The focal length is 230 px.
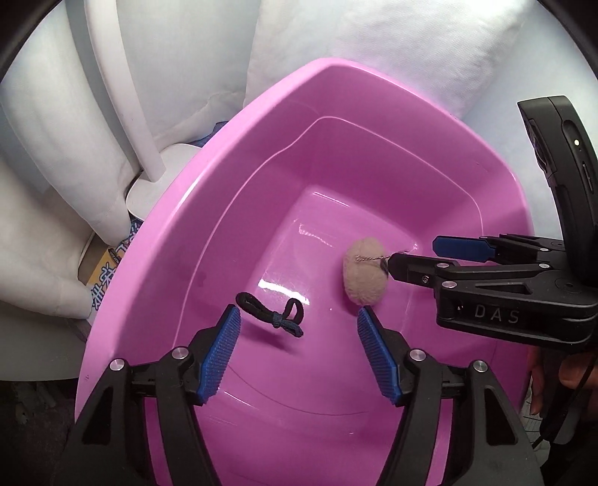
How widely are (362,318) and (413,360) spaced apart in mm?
38

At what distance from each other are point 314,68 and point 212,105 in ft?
0.697

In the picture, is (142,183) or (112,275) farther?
(142,183)

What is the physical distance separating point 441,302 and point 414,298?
228mm

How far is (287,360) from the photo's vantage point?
9.16 inches

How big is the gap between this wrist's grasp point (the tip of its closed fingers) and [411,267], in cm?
6.8

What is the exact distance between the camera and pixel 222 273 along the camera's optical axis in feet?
0.532

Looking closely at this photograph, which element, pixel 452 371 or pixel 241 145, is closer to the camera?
pixel 452 371

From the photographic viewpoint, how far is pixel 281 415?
20.9 cm

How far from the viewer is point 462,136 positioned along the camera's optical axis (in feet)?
0.536

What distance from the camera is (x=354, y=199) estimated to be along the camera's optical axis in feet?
0.992

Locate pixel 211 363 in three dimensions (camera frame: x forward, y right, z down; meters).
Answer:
(0.073, -0.032, 0.041)

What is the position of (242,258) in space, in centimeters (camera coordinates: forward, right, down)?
(19.3, -5.0, 0.7)

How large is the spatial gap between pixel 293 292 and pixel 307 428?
166 mm

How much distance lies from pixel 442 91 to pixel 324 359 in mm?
306

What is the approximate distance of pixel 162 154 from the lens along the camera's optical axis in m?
0.272

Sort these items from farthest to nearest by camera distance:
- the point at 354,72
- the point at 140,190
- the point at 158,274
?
the point at 140,190 > the point at 354,72 > the point at 158,274

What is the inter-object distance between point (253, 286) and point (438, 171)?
245mm

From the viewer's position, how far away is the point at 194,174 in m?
0.092

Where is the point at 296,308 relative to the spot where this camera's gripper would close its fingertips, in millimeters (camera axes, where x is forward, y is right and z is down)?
(122, -3, 31)

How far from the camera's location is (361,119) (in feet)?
0.656

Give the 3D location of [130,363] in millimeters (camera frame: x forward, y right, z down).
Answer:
(75, -78, 52)

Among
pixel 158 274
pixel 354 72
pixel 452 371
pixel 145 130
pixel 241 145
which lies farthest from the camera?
pixel 145 130

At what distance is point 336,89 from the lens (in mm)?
175

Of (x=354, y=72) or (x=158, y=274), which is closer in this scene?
(x=158, y=274)

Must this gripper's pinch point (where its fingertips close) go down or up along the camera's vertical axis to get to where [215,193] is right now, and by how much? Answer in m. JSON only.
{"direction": "up", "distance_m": 0.064}

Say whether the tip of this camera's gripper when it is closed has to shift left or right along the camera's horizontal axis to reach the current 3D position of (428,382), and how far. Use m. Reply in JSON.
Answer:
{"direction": "right", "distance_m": 0.042}
